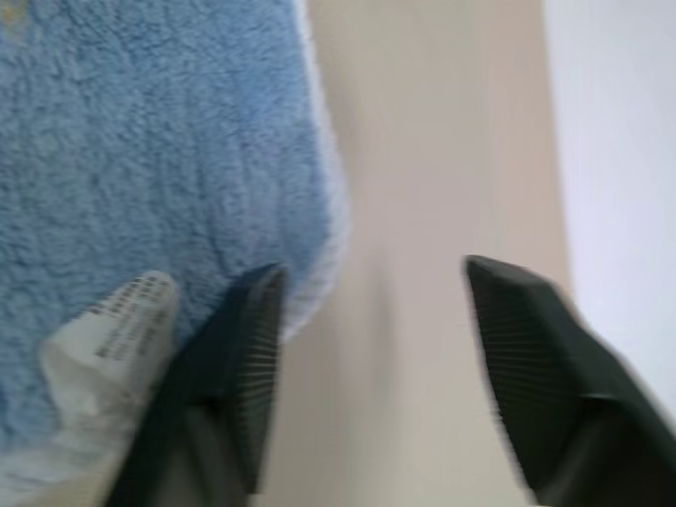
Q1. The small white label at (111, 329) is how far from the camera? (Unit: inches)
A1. 2.8 inches

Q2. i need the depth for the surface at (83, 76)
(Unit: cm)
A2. 7.8 centimeters

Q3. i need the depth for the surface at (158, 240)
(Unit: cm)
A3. 8.5 centimeters

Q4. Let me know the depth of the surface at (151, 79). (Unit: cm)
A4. 8.7 centimeters

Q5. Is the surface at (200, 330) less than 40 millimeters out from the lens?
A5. no

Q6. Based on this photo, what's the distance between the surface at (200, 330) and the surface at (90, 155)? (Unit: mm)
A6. 40 millimeters

